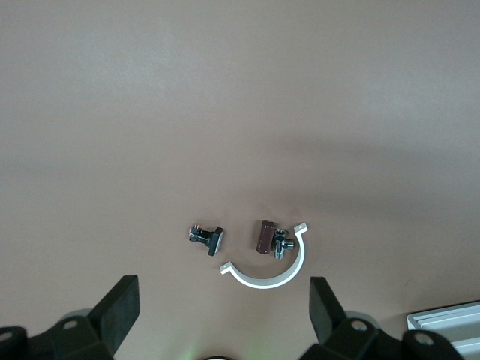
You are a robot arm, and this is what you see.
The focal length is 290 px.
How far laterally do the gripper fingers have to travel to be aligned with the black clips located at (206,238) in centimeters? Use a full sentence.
The side-to-side move that centers the gripper on the black clips located at (206,238) is 6.1 centimetres to the left.
